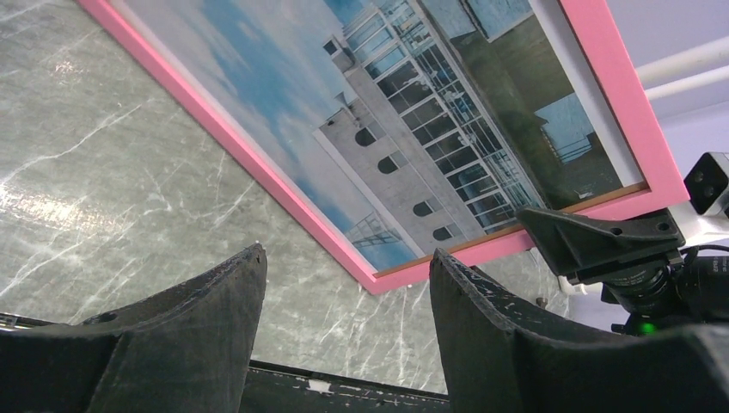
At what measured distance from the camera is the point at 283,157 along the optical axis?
0.383 m

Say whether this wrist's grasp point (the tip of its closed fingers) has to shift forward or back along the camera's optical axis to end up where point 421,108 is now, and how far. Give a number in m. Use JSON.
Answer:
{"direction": "forward", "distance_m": 0.159}

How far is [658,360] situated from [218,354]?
0.308ft

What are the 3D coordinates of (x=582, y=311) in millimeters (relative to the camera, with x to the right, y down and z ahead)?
(508, 236, 852)

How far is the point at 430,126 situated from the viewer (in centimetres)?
31.6

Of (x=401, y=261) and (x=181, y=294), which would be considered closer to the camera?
(x=181, y=294)

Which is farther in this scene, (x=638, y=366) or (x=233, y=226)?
(x=233, y=226)

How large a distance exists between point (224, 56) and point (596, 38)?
0.291 meters

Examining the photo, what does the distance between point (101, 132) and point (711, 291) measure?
21.84 inches

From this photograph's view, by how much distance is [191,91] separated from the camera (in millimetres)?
358

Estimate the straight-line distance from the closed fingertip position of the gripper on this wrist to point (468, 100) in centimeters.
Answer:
19.8

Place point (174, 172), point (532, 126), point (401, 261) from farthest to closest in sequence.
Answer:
point (401, 261) > point (174, 172) > point (532, 126)

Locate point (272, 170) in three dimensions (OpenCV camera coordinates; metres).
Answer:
(-0.097, -0.041, 0.399)

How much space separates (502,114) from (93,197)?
34.9 centimetres

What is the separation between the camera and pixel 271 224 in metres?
0.412

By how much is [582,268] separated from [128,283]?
405mm

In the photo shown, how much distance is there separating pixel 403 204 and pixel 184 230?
216mm

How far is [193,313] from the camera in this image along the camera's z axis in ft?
0.273

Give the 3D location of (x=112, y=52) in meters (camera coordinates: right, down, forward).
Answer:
(-0.234, -0.145, 0.341)

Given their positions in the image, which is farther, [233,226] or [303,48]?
[233,226]

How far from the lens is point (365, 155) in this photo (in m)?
0.354

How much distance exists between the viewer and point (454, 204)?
1.178 feet

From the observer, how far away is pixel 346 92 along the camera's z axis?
1.045 feet

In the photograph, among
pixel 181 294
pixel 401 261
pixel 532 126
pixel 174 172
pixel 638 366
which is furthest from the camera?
pixel 401 261

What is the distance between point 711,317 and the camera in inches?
12.85

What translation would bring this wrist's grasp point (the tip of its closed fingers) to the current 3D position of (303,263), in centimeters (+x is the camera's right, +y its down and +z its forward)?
(-6.3, 4.6, 28.1)

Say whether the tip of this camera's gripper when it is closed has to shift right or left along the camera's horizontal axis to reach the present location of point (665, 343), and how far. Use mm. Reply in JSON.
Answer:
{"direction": "right", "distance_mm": 38}
